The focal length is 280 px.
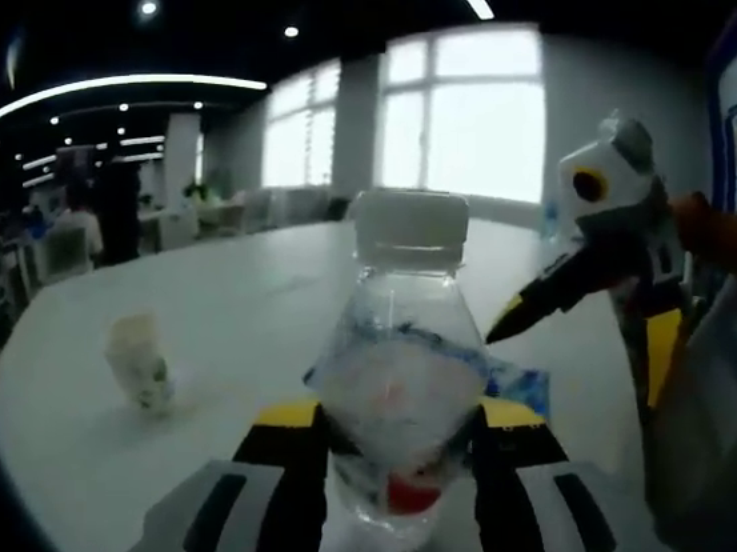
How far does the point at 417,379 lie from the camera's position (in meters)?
0.07

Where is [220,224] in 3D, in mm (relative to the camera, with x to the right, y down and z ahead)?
(-1741, -597, 2957)

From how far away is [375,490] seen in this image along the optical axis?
0.08m

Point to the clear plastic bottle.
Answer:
(397, 355)

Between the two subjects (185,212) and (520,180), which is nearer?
(520,180)

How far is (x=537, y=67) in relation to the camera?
1601mm

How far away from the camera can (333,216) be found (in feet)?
8.82

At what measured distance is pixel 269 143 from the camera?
405.0 centimetres

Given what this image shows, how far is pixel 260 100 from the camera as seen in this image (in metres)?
4.03

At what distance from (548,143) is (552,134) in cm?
9.4

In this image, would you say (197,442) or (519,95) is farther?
(519,95)

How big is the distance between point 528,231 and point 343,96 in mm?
2730

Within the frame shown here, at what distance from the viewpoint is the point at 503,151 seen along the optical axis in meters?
2.05

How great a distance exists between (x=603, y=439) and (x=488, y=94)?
2.67m

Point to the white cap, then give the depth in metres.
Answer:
(413, 224), 0.075 metres

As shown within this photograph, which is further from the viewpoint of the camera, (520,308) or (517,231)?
(517,231)

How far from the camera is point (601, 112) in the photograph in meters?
1.38

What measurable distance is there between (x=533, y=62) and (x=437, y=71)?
3.138 feet

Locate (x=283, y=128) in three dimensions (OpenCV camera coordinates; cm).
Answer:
(-135.6, -224.7, 380.0)
